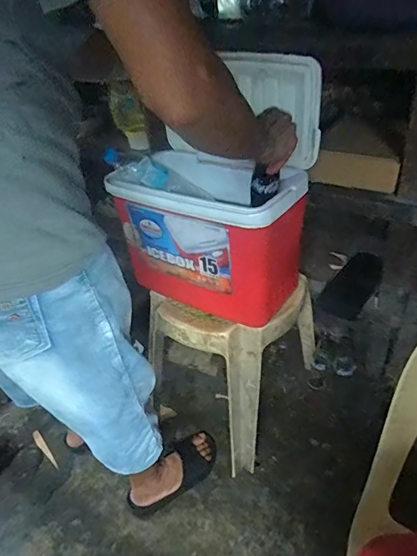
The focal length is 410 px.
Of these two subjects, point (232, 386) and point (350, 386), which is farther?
point (350, 386)

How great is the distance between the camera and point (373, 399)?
47.52 inches

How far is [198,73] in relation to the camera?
0.371m

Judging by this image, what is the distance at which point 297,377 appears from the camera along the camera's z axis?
4.100ft

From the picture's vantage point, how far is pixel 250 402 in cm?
96.7

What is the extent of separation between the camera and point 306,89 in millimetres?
751

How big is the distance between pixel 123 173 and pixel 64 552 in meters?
0.858

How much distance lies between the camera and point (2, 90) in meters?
0.370

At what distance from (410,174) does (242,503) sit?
2.725 ft

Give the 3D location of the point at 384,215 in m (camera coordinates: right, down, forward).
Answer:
(0.379, -0.136, 0.892)

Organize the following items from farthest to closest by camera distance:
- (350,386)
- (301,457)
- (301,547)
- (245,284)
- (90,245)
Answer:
1. (350,386)
2. (301,457)
3. (301,547)
4. (245,284)
5. (90,245)

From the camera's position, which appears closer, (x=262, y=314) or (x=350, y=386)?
(x=262, y=314)

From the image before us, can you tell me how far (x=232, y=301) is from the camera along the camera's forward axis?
84.8 cm

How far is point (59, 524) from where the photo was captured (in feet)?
3.215

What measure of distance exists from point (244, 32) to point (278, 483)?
1103mm

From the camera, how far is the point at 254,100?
811 mm

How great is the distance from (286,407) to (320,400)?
112mm

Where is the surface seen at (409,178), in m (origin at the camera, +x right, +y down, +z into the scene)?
(0.414, -0.205, 0.849)

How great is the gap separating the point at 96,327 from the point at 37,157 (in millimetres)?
223

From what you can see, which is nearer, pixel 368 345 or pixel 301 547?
pixel 301 547

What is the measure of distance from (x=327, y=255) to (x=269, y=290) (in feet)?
1.414

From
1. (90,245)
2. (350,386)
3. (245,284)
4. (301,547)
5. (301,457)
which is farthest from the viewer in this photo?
(350,386)

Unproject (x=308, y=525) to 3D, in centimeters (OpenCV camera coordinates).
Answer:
(22.7, 56.4, 93.9)
